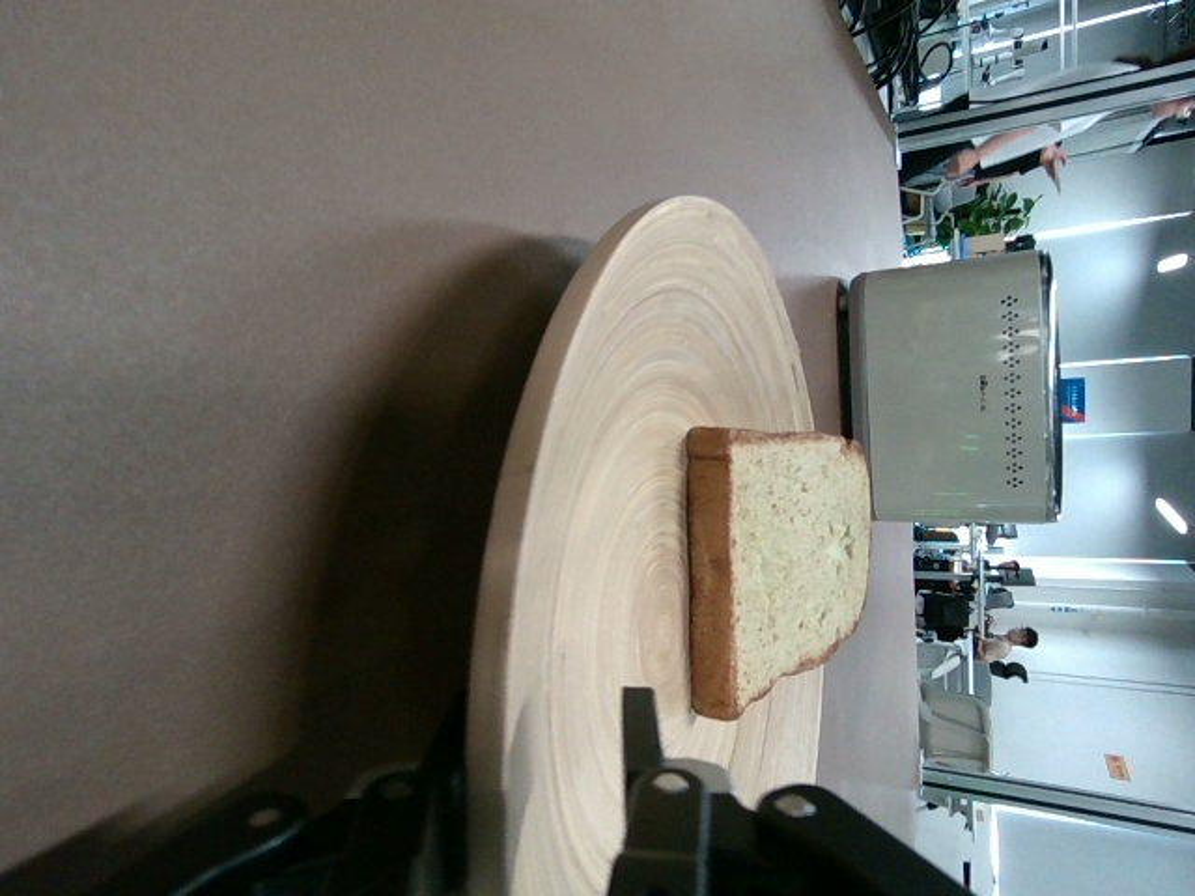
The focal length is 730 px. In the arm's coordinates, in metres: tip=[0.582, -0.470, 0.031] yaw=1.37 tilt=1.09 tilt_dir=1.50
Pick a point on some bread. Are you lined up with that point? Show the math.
Bread: at (775, 562)
Going straight down, the gripper lands at: (552, 728)
Offset right in the picture ≈ 0.143 m
Offset up in the picture ≈ 0.022 m
Picture right, in the arm's axes = (cos(yaw), sin(yaw)) = (cos(1.37), sin(1.37)) = (0.199, 0.980)
Picture up, in the arm's axes = (-sin(yaw), cos(yaw)) = (-0.980, 0.199)
Move = offset right · picture right + offset up · picture up = 0.143 · (0.199, 0.980) + 0.022 · (-0.980, 0.199) = (0.007, 0.145) m
Goal = tip + move = (0.582, -0.470) + (0.007, 0.145) = (0.589, -0.325) m
Length of the move = √(0.007² + 0.145²) = 0.145 m
Lined up (within 0.02 m)? 0.145 ≥ 0.02, so no
